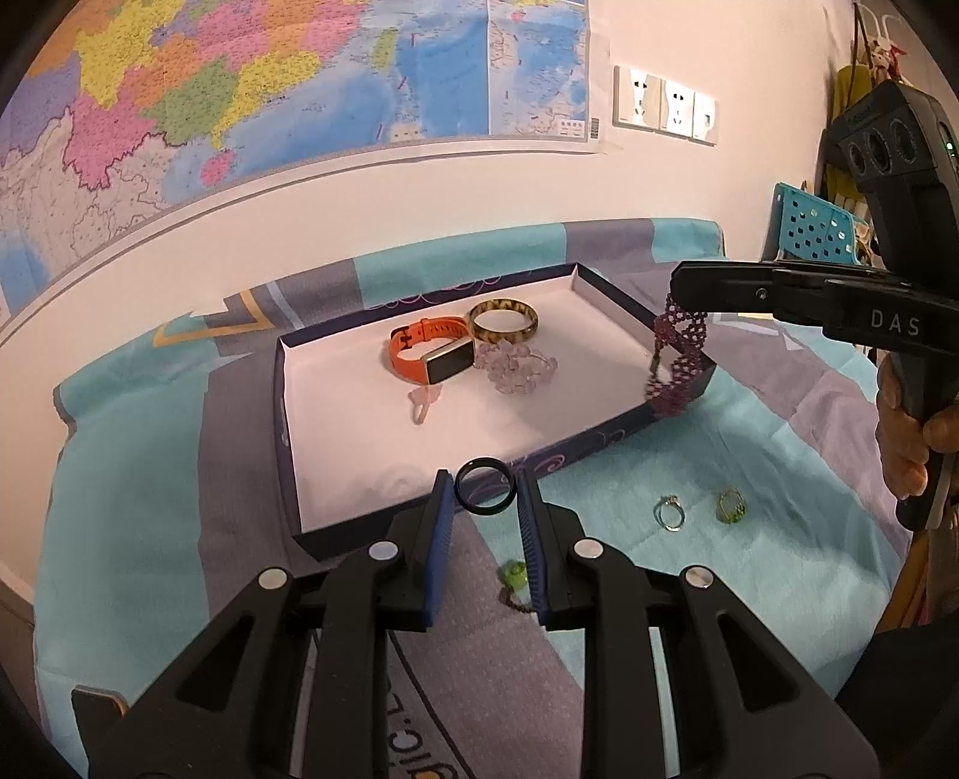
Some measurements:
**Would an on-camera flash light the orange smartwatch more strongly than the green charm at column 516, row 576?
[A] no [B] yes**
A

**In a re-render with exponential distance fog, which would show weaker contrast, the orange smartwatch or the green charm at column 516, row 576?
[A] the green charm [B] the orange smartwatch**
B

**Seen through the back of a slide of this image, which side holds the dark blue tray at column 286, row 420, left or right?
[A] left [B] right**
B

